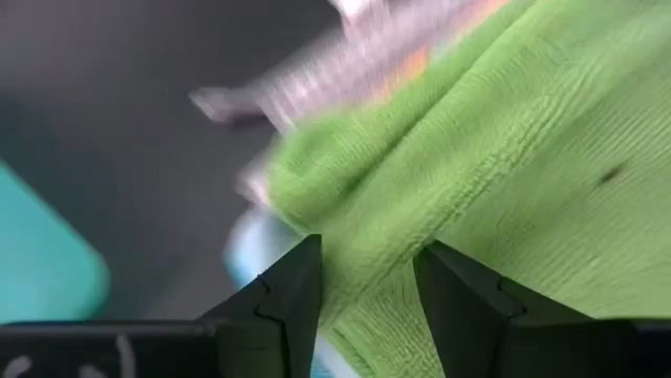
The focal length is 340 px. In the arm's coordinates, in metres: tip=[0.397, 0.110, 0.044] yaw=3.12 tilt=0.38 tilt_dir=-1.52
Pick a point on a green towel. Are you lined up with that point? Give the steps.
Green towel: at (506, 162)
Where the gripper would land: (369, 251)
Gap right in the picture ≈ 0.043 m
Gap up in the picture ≈ 0.028 m
Picture right, in the arm's axes = (cos(yaw), sin(yaw)) = (cos(3.12), sin(3.12)) = (-1.000, 0.022)
Picture up, in the arm's axes = (-sin(yaw), cos(yaw)) = (-0.022, -1.000)
Move = gap right × picture right + gap up × picture up = 0.043 × (-1.000, 0.022) + 0.028 × (-0.022, -1.000) = (-0.044, -0.027) m
Goal = tip + move = (0.397, 0.110) + (-0.044, -0.027) = (0.353, 0.083) m
Length of the move = √((-0.044)² + (-0.027)²) = 0.052 m
Lined up (within 0.02 m)? 0.052 ≥ 0.02, so no
